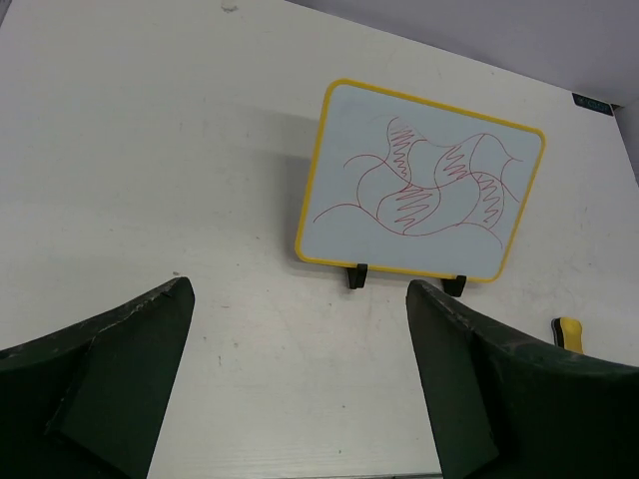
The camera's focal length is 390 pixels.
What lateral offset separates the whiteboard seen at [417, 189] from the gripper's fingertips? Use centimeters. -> right: 13.1 cm
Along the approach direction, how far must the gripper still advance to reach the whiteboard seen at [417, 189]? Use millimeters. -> ~271 mm
